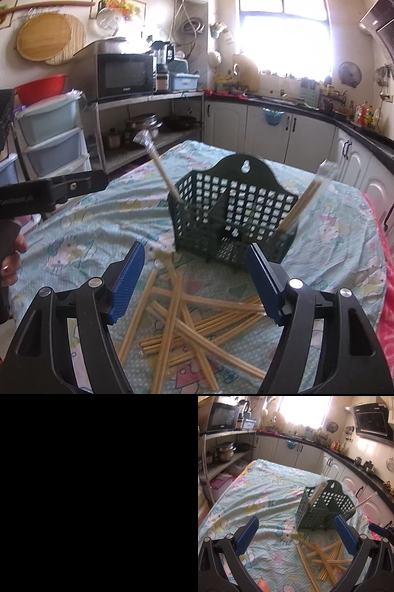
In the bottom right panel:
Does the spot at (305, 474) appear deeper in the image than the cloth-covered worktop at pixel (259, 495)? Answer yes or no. Yes.
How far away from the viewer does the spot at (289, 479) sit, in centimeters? 51.9 cm.
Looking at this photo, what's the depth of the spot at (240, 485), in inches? 14.5 in.
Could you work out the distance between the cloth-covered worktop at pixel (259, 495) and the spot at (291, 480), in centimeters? 22.0 cm.
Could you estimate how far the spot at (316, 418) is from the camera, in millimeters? 1620 mm.
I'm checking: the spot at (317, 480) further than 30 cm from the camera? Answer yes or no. Yes.
